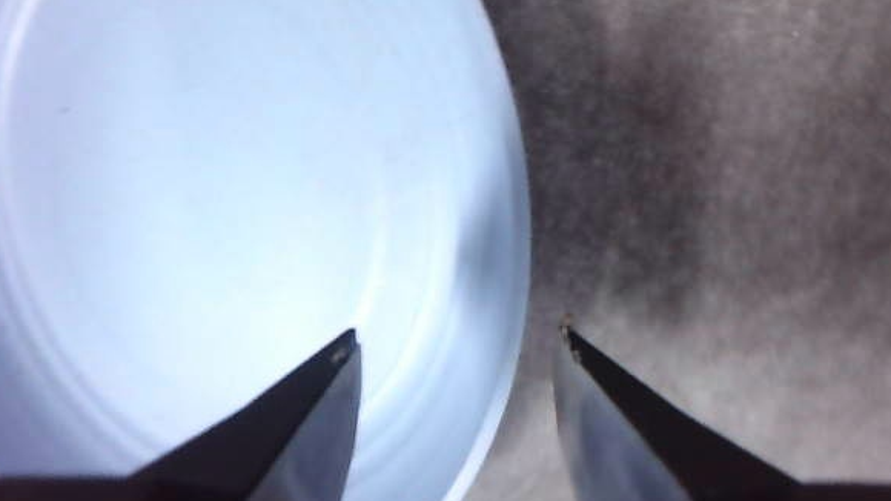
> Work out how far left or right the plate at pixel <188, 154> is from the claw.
6.6 centimetres to the left
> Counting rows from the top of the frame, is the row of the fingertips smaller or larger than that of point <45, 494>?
smaller
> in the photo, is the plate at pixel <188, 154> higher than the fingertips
yes
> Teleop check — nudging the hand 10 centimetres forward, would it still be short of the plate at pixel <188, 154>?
no
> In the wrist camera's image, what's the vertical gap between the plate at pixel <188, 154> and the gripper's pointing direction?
2.5 centimetres up
